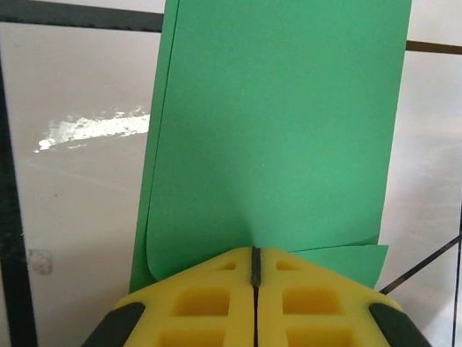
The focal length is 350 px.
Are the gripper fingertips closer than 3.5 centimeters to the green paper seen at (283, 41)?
no

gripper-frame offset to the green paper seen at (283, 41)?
right: 0.7 centimeters, up: 5.3 centimeters and forward: 2.8 centimeters

